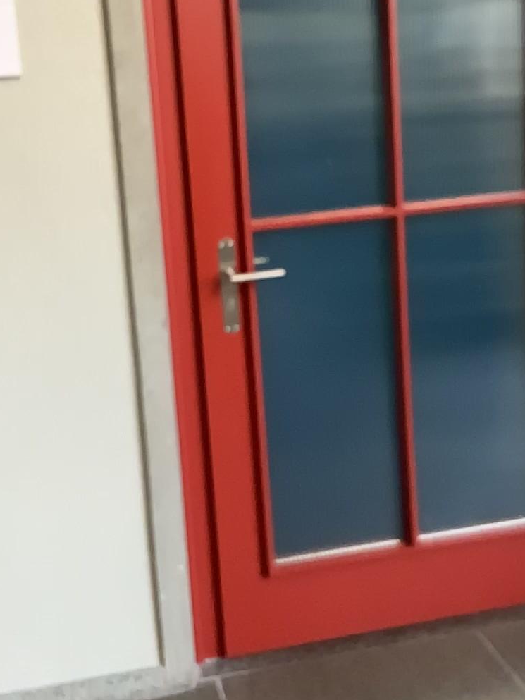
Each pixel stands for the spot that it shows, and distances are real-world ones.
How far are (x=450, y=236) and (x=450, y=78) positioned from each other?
1.38 ft

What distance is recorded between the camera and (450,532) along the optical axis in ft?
10.1

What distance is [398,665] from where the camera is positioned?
2894 millimetres

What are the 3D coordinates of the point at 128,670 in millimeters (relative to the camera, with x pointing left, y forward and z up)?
(326, 2842, -776)

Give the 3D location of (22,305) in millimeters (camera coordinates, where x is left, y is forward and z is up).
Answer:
(542, 2573, 101)

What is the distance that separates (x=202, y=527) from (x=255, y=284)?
630 mm

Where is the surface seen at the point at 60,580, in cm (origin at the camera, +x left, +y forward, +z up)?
(48, 274, -54)

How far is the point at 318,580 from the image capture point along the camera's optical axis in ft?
9.84

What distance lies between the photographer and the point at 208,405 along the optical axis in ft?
9.22

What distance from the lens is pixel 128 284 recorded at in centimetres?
261

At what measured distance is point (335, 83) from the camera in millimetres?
2714

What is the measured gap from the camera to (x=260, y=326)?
277 centimetres

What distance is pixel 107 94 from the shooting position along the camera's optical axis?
249cm

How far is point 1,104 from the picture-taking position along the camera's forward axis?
8.06ft
